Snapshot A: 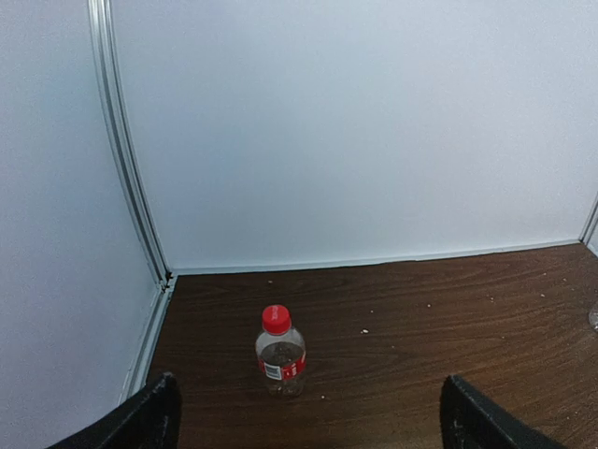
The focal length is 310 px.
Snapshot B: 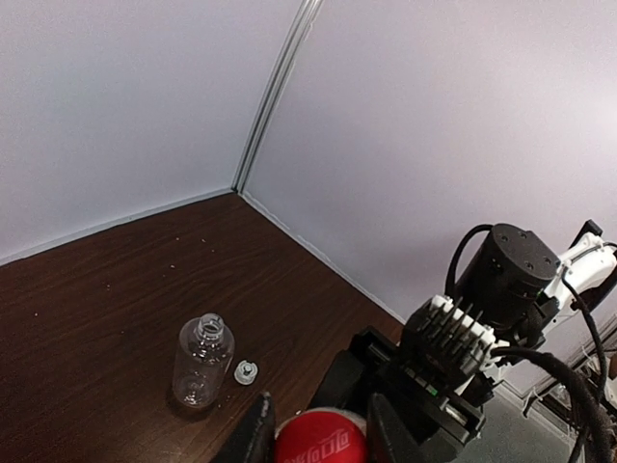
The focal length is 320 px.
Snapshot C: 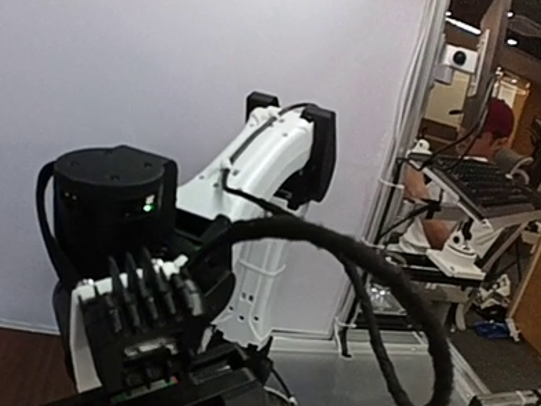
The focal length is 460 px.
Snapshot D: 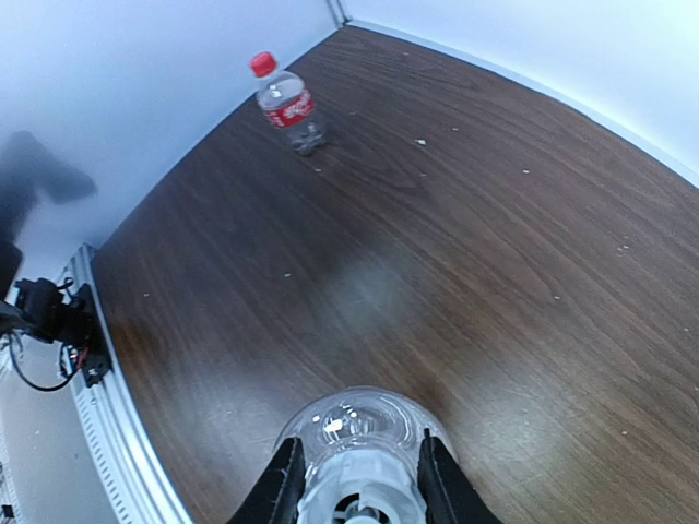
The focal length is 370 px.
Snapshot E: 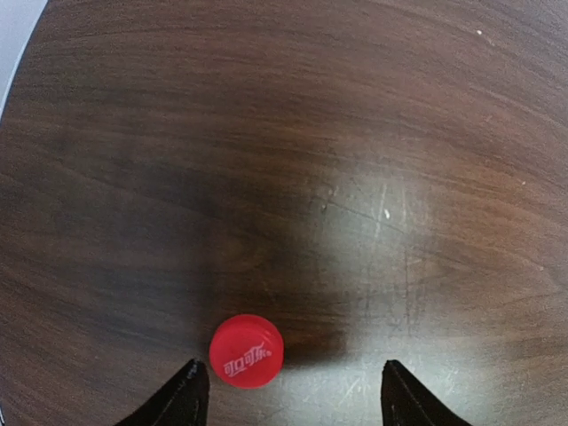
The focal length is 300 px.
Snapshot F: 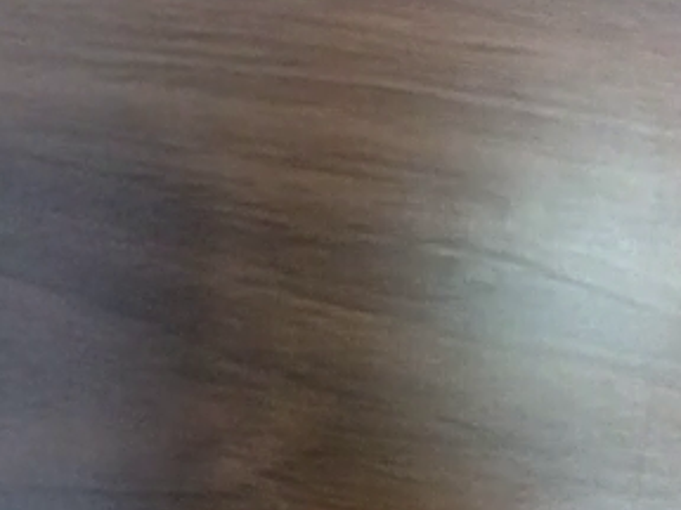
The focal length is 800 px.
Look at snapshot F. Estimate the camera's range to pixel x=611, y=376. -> 9.6 cm
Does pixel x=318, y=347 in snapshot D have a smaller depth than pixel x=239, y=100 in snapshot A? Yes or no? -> yes
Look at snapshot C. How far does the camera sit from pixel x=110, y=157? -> 23.3 cm
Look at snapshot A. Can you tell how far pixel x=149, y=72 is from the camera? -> 44.5 cm
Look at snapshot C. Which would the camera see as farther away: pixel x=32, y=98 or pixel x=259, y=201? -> pixel x=32, y=98
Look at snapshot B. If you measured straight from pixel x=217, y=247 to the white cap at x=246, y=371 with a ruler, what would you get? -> 31.6 cm
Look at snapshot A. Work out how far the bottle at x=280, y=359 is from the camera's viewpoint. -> 35.0 cm
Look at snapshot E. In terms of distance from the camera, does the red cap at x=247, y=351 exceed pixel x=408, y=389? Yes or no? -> yes
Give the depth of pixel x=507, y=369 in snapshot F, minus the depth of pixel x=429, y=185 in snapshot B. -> -57.8 cm
